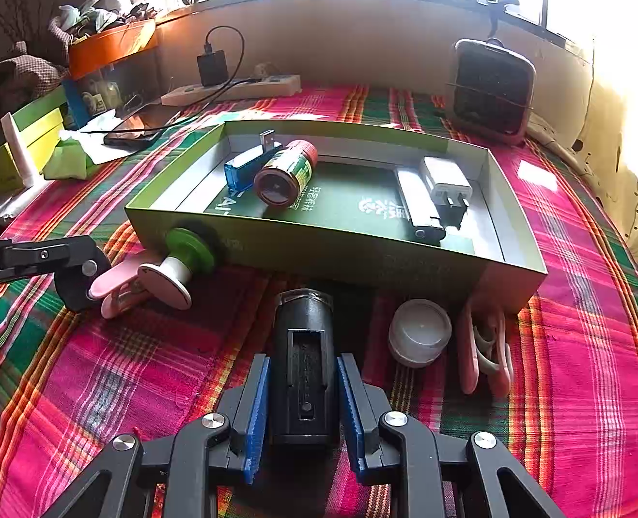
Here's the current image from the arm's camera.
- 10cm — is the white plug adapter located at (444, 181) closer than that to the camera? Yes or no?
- No.
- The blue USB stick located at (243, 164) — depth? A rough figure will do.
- ~21cm.
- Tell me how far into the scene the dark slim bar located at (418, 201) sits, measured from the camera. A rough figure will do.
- ~20cm.
